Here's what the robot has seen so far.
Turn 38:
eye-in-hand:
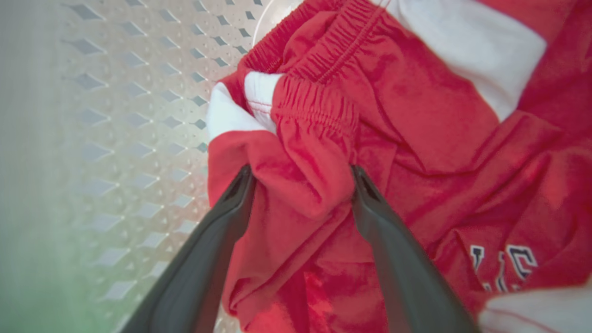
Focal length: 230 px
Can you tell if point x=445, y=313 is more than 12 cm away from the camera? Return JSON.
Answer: {"result": false}
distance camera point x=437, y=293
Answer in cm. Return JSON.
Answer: {"result_cm": 5.5}
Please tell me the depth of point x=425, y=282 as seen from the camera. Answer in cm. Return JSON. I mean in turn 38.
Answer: {"result_cm": 5.8}
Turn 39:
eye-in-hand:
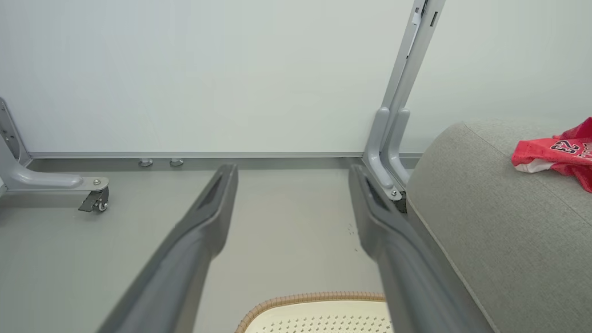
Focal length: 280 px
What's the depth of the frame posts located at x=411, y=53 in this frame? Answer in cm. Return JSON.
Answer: {"result_cm": 74.0}
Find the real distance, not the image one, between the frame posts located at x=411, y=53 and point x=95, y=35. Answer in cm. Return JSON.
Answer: {"result_cm": 75.0}
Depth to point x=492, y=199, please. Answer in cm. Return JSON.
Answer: {"result_cm": 46.9}
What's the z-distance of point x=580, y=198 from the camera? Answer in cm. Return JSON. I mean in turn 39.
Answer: {"result_cm": 38.6}
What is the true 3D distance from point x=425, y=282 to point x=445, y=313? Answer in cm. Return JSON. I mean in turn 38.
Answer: {"result_cm": 0.8}
